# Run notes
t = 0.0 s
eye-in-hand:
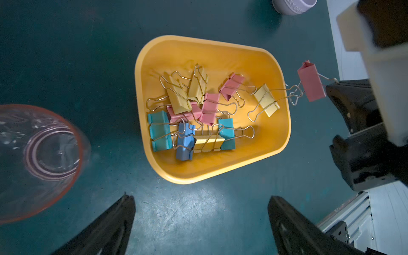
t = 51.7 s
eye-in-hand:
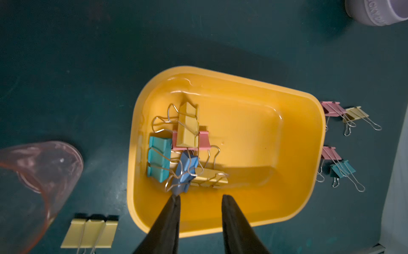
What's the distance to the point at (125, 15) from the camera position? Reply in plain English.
About 17 centimeters from the camera.
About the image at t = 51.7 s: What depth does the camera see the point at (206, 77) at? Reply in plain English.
I'd estimate 14 centimeters.
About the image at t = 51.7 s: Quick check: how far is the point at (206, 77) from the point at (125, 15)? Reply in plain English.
12 centimeters
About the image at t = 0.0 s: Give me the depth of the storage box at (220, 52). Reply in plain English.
22 centimeters.
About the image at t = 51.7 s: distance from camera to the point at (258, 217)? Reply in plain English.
About 18 centimeters.
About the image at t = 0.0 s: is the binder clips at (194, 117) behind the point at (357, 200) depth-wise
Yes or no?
no
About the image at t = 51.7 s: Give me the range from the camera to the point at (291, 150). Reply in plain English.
It's 23 centimeters away.
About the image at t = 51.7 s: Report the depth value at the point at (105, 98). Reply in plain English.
17 centimeters, roughly.
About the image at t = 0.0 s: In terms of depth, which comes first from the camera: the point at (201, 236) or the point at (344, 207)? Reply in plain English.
It looks like the point at (201, 236) is nearer.
